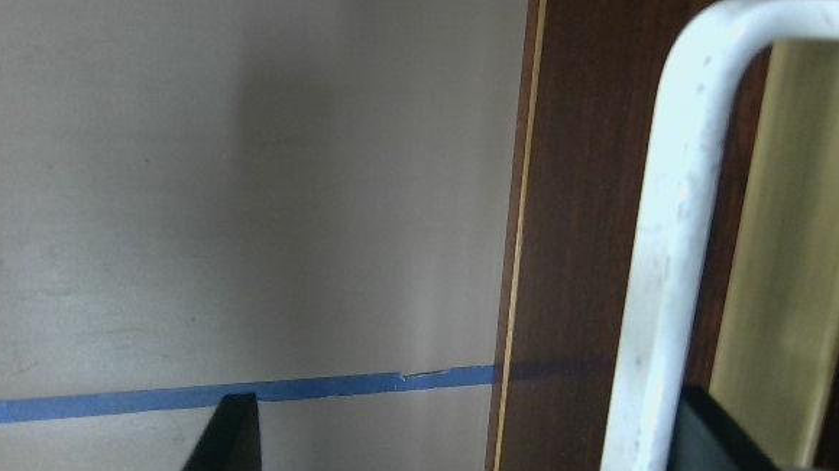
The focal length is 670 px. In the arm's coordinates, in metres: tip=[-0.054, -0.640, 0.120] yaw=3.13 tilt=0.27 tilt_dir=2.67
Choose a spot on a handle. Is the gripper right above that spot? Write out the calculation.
Handle: pixel (647, 249)
Spot straight below the gripper: (366, 237)
Offset right in the picture ≈ 0.030 m
Offset up in the picture ≈ 0.045 m
Picture right, in the arm's axes = (cos(yaw), sin(yaw)) = (cos(3.13), sin(3.13)) = (-1.000, 0.012)
Picture up, in the arm's axes = (-sin(yaw), cos(yaw)) = (-0.012, -1.000)
Move = offset right × picture right + offset up × picture up = 0.030 × (-1.000, 0.012) + 0.045 × (-0.012, -1.000) = (-0.031, -0.045) m
Target = tip + move = (-0.054, -0.640) + (-0.031, -0.045) = (-0.085, -0.685) m
Distance to move = √((-0.031)² + (-0.045)²) = 0.055 m
Lined up (within 0.02 m)? 0.055 ≥ 0.02, so no
